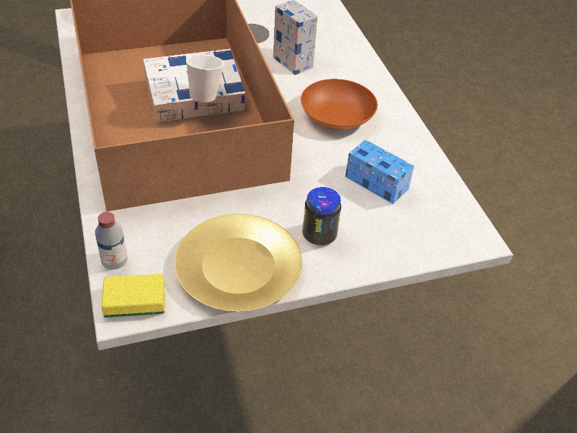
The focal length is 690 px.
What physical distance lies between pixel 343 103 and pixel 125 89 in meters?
0.55

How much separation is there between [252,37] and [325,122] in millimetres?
265

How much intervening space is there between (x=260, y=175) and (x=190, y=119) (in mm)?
282

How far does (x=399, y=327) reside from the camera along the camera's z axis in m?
2.21

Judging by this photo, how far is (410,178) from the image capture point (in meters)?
1.50

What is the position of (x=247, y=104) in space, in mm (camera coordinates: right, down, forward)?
(-101, -279, 1709)

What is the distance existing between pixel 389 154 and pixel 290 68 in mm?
461

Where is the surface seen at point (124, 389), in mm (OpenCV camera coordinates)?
(-478, 504, 2005)

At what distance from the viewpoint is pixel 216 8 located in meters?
1.84

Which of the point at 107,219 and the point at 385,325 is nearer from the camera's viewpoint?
the point at 107,219

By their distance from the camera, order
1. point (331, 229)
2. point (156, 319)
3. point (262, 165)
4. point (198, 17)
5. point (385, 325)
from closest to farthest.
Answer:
point (156, 319), point (331, 229), point (262, 165), point (198, 17), point (385, 325)

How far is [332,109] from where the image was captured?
1711mm

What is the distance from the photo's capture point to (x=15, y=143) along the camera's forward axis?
272.7 cm

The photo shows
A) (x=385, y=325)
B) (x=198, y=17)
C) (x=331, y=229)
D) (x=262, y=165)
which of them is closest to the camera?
(x=331, y=229)

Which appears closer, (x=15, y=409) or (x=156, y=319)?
(x=156, y=319)

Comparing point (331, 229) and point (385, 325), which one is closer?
point (331, 229)

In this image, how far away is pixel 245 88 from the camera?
175.5 cm

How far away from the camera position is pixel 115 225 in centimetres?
127.1

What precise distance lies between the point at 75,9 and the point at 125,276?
0.81 m

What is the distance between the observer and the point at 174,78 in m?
1.65

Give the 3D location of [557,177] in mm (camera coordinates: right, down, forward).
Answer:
(1080, -158, 2756)

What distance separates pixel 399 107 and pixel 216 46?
21.09 inches

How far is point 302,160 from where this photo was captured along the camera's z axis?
157.7cm
